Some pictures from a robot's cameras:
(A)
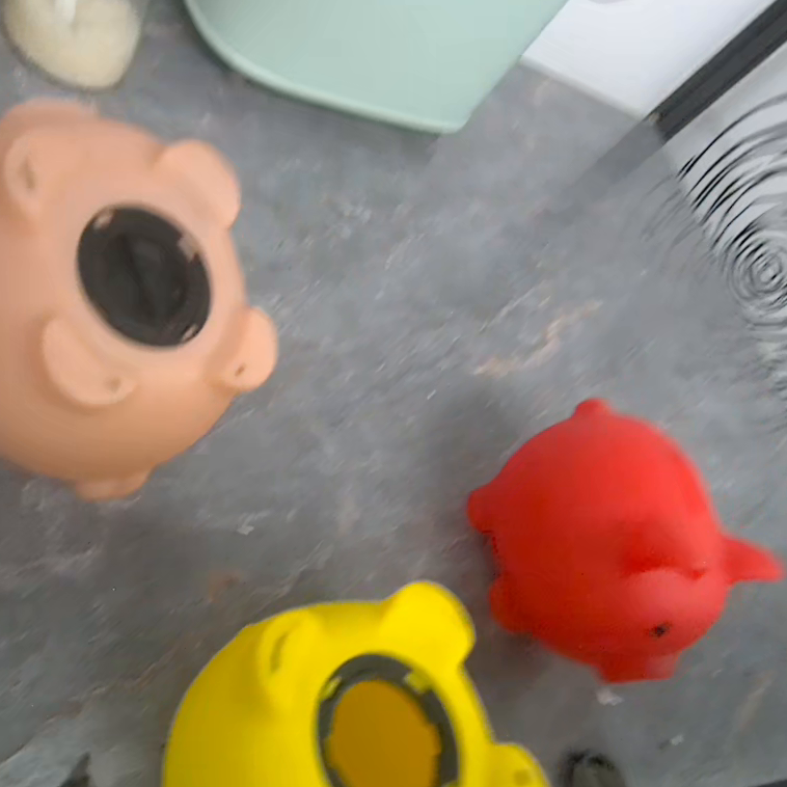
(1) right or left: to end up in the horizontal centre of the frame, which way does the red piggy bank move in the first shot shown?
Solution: Left.
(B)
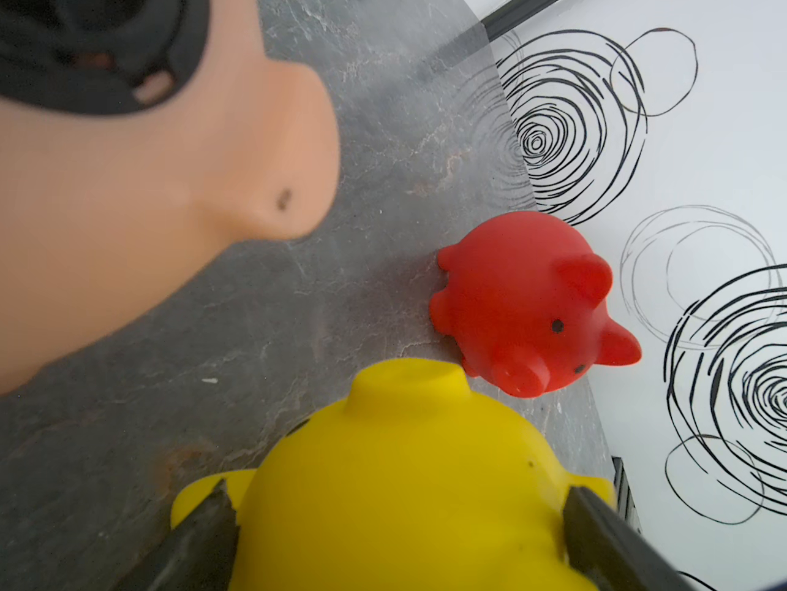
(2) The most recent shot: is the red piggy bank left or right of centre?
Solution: Right.
